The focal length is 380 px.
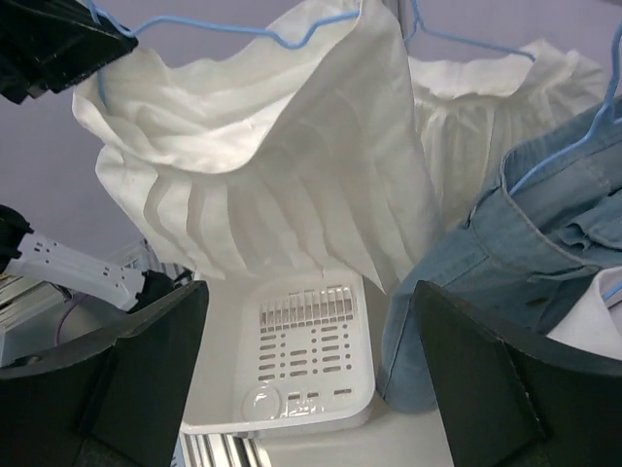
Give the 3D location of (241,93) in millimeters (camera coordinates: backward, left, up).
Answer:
(-311, 60, 118)

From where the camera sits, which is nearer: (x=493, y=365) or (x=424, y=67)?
(x=493, y=365)

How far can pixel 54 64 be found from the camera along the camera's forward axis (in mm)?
312

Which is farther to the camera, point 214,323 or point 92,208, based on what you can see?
point 92,208

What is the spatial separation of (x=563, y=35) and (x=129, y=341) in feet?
2.23

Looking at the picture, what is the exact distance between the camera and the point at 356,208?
0.37 metres

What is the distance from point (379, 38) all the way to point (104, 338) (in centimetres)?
23.0

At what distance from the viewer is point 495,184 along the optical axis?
0.32 metres

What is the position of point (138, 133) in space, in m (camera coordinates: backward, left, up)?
(-0.330, 0.154, 0.091)

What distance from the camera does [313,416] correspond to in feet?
1.49

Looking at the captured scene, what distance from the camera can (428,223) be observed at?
355mm

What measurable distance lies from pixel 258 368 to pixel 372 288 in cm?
25.7

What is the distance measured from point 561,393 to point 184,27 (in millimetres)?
832

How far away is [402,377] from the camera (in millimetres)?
436

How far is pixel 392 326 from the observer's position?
405 millimetres

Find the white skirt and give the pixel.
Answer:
[282, 175]

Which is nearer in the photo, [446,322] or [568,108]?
[446,322]

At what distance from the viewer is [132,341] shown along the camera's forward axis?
0.287ft
